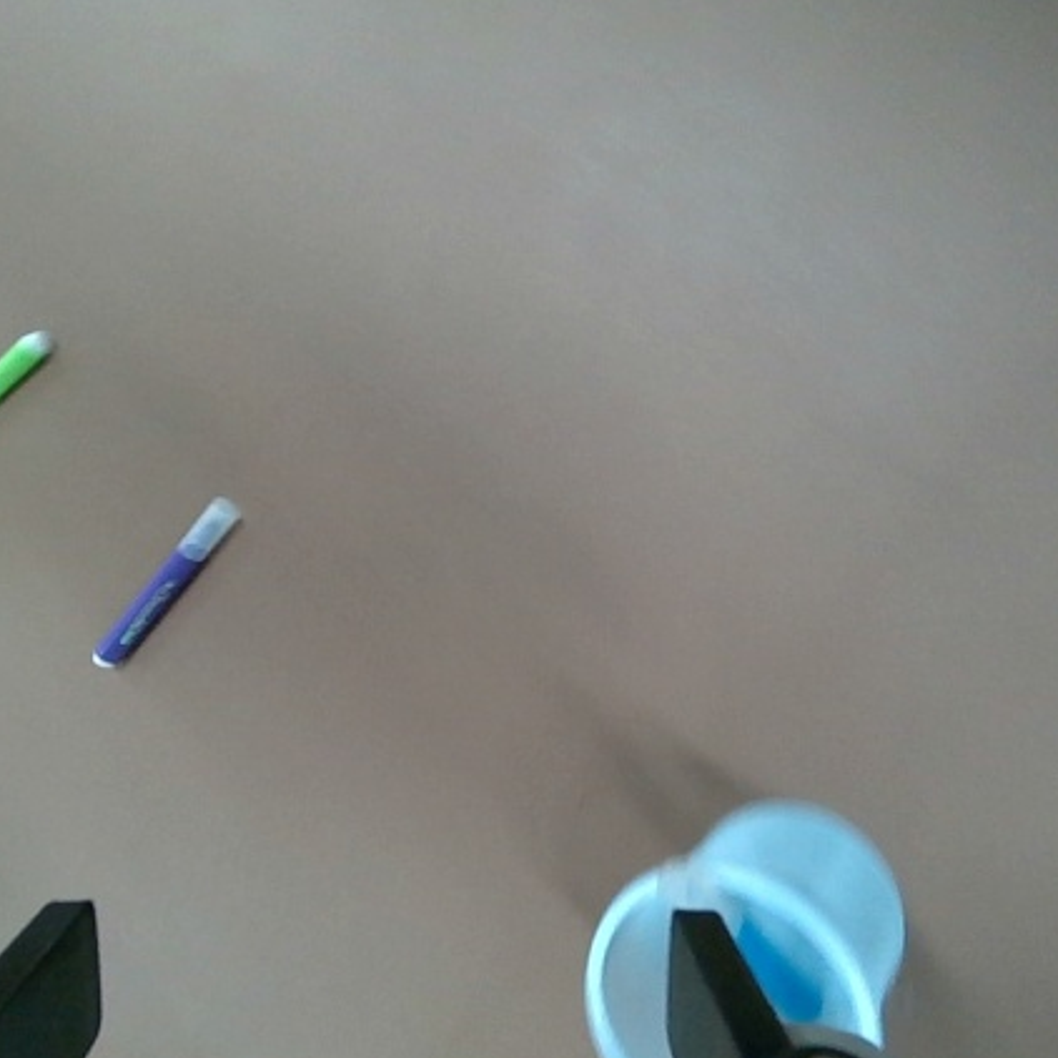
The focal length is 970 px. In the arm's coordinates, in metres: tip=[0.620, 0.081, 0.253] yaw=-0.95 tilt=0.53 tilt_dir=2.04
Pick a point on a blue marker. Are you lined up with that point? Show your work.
Blue marker: pixel (219, 517)
Going straight down, the gripper lands at: (747, 705)
Gap right in the picture ≈ -0.274 m
Gap up in the picture ≈ 0.079 m
Picture right, in the arm's axes = (cos(yaw), sin(yaw)) = (cos(-0.95), sin(-0.95)) = (0.582, -0.813)
Picture up, in the arm's axes = (-sin(yaw), cos(yaw)) = (0.813, 0.582)
Move = gap right × picture right + gap up × picture up = -0.274 × (0.582, -0.813) + 0.079 × (0.813, 0.582) = (-0.095, 0.269) m
New position = tip + move = (0.620, 0.081) + (-0.095, 0.269) = (0.525, 0.350) m
Distance to move = √((-0.095)² + 0.269²) = 0.285 m
Lined up (within 0.02 m)? 0.285 ≥ 0.02, so no
